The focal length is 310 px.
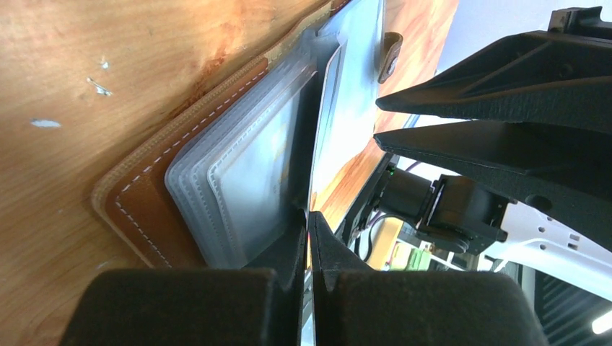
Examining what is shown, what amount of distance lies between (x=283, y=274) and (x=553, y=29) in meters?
0.17

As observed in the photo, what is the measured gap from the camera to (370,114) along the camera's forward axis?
0.20 m

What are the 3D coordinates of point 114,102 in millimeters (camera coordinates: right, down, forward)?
(-39, -15, 62)

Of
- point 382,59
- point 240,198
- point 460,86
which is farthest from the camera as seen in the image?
point 382,59

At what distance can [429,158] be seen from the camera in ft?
0.51

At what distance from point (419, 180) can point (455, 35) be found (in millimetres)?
322

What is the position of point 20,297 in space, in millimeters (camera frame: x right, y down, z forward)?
(-57, 24, 61)

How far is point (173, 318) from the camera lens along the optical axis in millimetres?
30

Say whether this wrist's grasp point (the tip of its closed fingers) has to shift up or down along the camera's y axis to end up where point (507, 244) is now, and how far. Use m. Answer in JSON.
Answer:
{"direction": "down", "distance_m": 0.053}

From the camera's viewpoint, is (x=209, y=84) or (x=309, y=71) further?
(x=309, y=71)

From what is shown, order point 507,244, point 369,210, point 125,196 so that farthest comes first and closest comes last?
point 369,210 > point 507,244 > point 125,196

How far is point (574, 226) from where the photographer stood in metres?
0.13

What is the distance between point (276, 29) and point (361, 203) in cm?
27.4

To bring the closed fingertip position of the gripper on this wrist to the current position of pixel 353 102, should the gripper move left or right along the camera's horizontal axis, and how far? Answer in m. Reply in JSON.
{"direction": "right", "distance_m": 0.023}

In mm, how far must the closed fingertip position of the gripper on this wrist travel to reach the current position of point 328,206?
100

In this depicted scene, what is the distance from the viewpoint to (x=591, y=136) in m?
0.13

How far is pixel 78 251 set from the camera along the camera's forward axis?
0.221 feet

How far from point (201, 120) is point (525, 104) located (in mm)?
121

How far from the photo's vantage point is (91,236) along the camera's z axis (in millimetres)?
69

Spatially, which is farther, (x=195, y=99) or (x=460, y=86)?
(x=460, y=86)

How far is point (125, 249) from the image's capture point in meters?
0.08

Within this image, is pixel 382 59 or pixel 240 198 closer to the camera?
pixel 240 198

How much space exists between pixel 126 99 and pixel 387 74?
0.531 ft

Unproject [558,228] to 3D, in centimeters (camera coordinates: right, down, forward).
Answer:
(25.6, 5.4, 32.0)

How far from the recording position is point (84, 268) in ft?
0.23

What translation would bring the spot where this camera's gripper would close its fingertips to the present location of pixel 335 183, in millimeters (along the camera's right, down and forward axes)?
(19, -13, 90)
